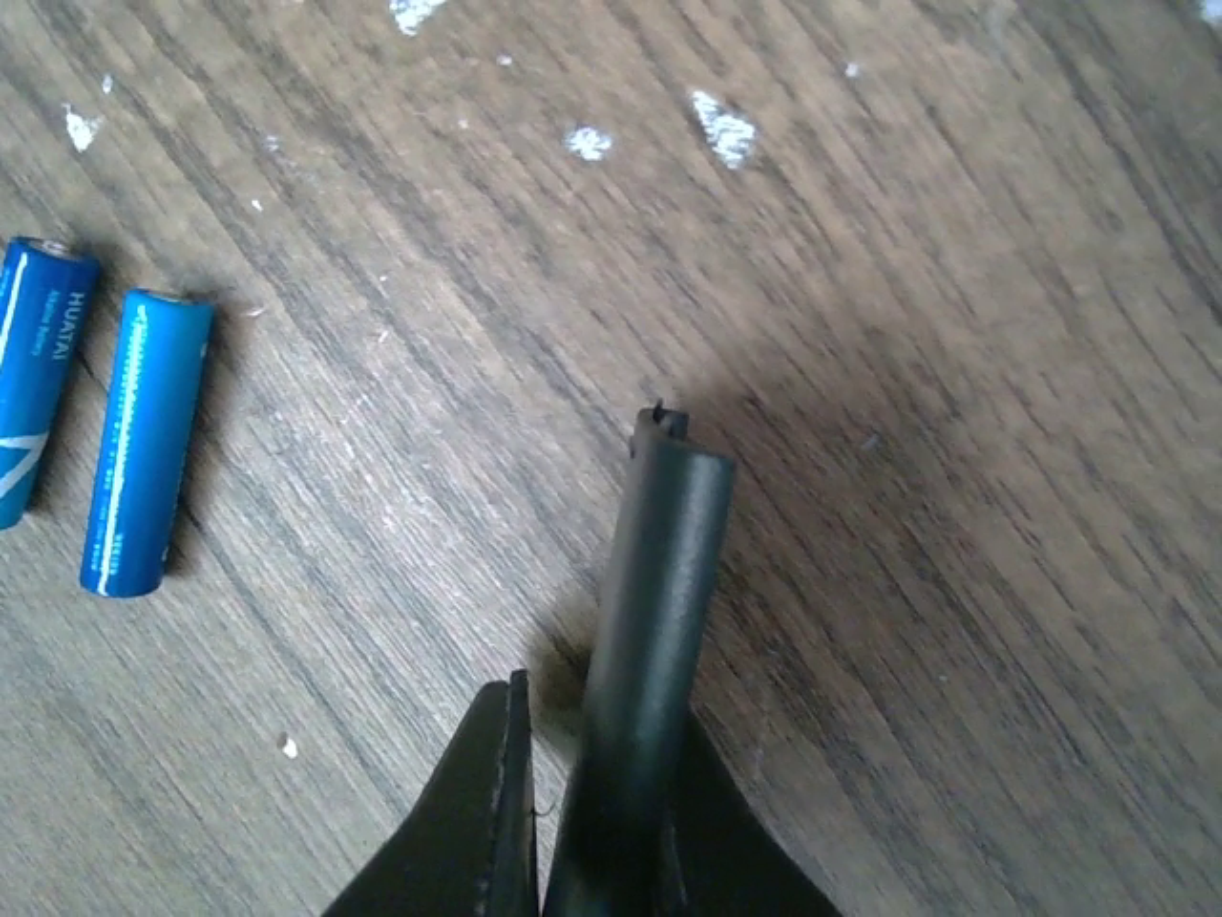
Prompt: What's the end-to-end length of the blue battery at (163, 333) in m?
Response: 0.04 metres

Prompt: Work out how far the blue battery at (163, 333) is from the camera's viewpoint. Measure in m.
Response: 0.10 metres

